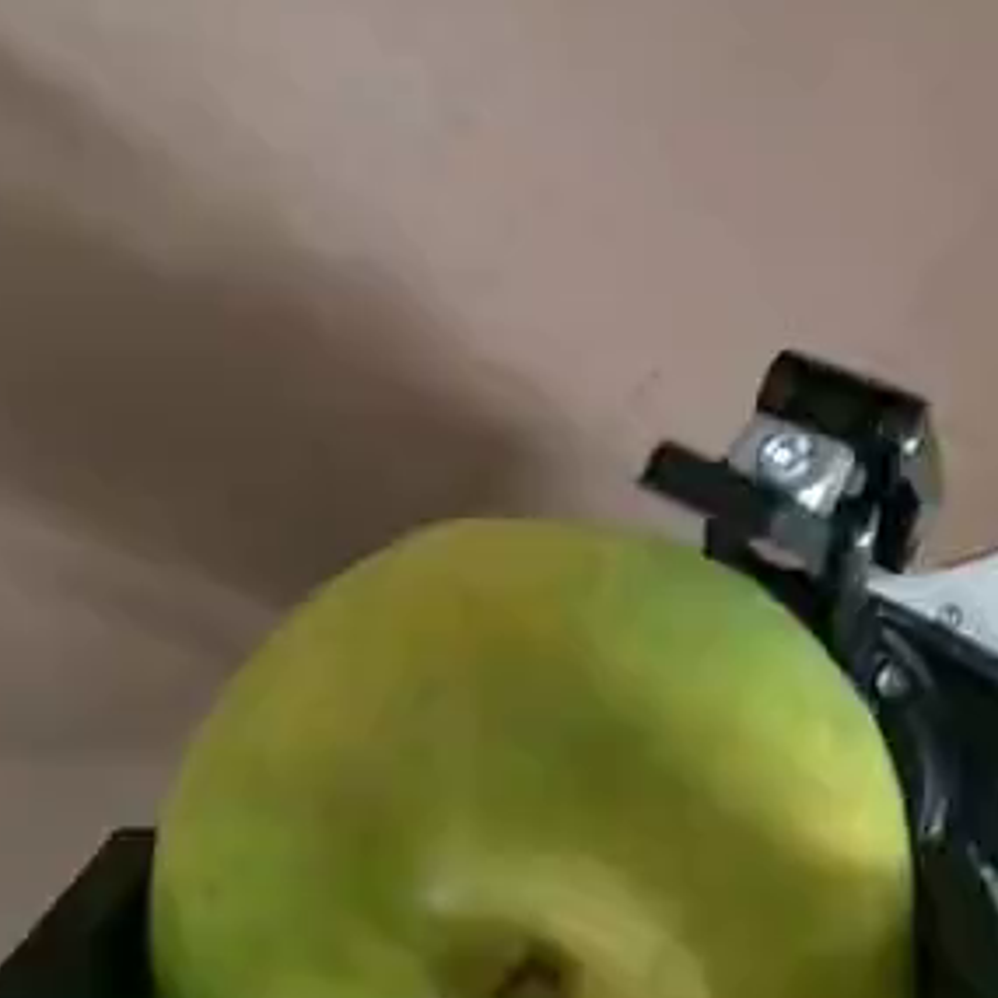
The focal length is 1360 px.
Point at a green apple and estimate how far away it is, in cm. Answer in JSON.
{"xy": [534, 880], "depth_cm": 11.7}
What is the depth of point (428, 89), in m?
0.46
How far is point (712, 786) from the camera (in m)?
0.12
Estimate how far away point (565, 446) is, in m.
0.56
